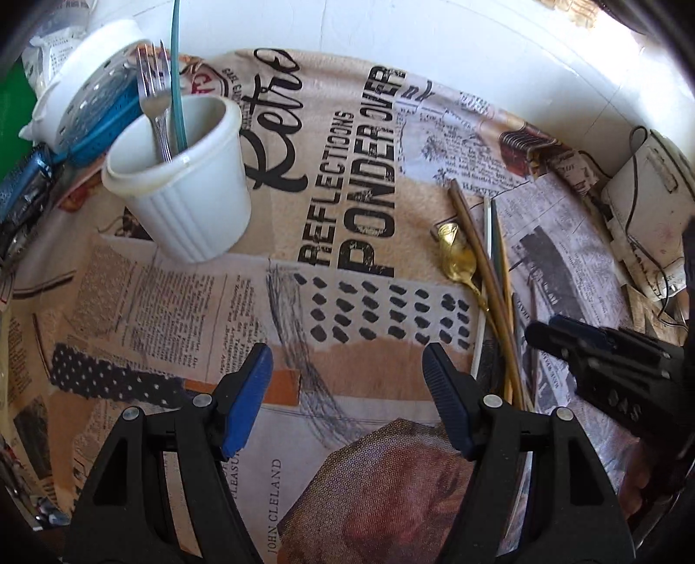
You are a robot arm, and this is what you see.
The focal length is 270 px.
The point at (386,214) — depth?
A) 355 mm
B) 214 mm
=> B) 214 mm
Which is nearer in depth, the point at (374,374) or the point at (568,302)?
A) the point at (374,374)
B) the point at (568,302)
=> A) the point at (374,374)
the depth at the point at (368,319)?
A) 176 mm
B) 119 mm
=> A) 176 mm
